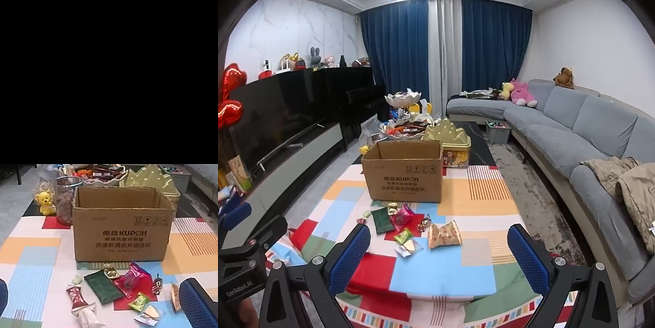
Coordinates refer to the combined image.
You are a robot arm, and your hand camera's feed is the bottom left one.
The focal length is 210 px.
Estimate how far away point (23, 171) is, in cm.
269.8
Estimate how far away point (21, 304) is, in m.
0.408
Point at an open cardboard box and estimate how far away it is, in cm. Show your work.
Location: (122, 227)
Edge pixels: (72, 224), (171, 224)
Size in the image = 171 - 72 = 99 px
Real size ~ 23.0 cm
Depth = focal length * real size / size in the image = 210 * 23.0 / 99 = 48.8 cm
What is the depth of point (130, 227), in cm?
47.1
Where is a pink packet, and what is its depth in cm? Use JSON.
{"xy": [131, 278], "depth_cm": 43.8}
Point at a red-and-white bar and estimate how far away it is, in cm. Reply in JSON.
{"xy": [76, 297], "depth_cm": 40.9}
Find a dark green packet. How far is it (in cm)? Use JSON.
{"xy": [103, 288], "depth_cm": 44.3}
